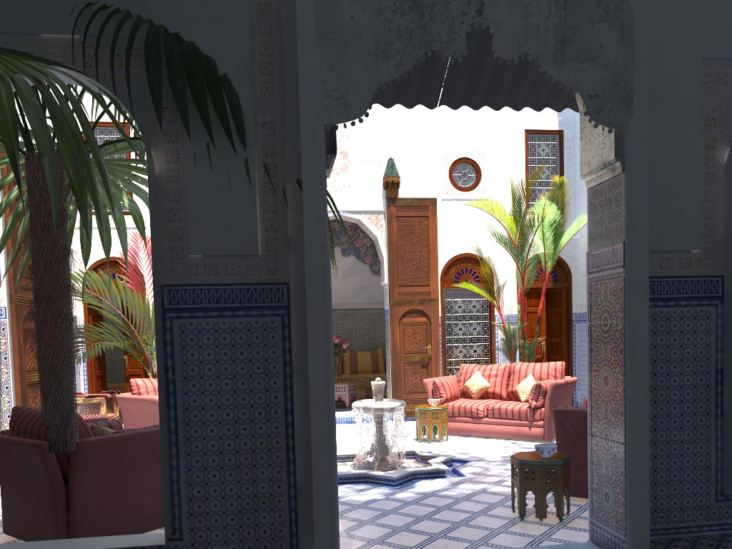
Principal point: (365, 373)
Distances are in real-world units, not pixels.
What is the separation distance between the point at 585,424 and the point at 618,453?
1.16 m

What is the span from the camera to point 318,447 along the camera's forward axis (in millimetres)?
2149

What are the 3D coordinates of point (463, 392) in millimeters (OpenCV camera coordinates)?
(997, 198, 6397)

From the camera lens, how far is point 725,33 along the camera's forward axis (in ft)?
8.45

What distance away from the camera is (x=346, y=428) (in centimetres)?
670

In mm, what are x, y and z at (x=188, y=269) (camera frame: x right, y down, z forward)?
(-662, -386, 2332)

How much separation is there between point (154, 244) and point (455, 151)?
562 cm

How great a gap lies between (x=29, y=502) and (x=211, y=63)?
7.13ft

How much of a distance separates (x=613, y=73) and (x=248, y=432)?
1862mm

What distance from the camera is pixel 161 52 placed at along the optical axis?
89.8 inches

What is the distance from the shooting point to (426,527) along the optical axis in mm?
3201

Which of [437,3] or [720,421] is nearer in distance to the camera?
[437,3]

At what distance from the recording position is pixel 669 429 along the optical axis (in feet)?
8.67

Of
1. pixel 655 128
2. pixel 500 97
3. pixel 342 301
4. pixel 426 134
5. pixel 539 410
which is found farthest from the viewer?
pixel 342 301

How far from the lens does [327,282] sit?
2120 millimetres

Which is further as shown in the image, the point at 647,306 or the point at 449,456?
the point at 449,456

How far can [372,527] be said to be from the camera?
3223mm

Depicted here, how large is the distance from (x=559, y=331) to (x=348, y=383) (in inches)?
104

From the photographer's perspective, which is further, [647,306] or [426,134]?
[426,134]

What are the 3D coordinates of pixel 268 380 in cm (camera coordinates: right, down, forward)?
(-37, 3, 239)

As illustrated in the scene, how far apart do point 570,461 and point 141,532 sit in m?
2.37

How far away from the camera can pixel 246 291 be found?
2.37 m

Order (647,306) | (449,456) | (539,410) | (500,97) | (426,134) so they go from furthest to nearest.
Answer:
1. (426,134)
2. (539,410)
3. (449,456)
4. (500,97)
5. (647,306)
